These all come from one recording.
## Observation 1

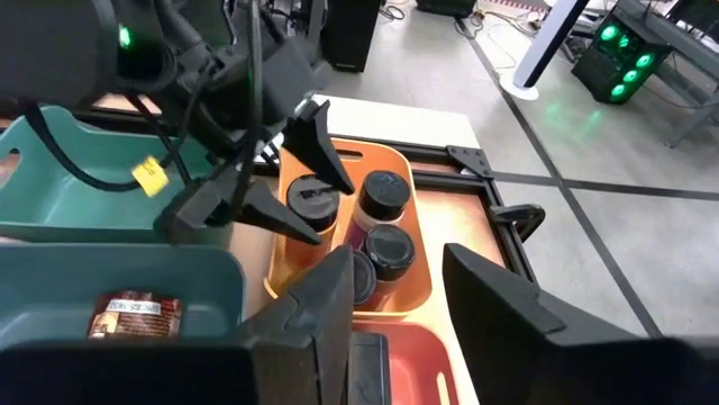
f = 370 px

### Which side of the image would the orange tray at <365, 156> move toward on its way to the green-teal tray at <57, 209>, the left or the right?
left

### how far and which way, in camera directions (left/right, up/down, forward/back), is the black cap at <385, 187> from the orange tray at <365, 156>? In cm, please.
1.6 cm to the right; 4.1 cm down; 10.4 cm back

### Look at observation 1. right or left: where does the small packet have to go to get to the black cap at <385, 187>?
right

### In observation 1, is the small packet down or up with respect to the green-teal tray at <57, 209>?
down

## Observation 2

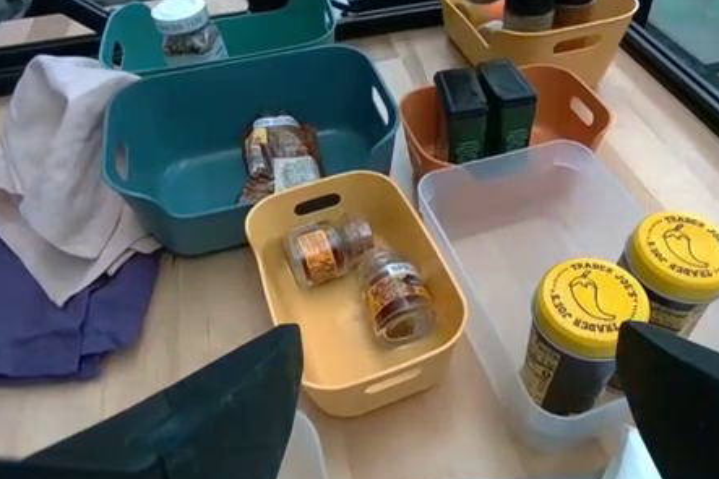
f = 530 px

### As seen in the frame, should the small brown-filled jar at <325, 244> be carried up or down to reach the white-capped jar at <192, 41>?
up

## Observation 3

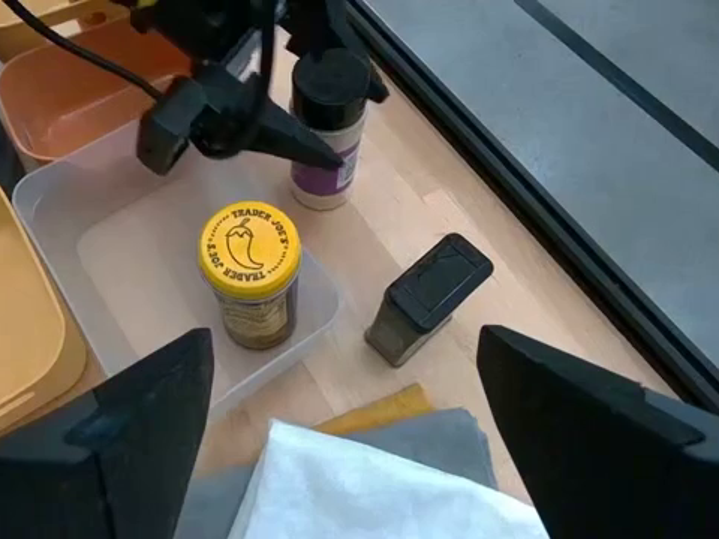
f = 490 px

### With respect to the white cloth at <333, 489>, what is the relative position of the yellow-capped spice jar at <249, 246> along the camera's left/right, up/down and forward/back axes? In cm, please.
4.2 cm to the left; 13.1 cm up; 3.5 cm back

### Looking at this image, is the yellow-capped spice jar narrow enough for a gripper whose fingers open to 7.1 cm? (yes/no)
yes

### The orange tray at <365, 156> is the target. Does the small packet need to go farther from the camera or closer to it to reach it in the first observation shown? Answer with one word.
farther

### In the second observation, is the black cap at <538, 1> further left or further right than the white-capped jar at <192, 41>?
right

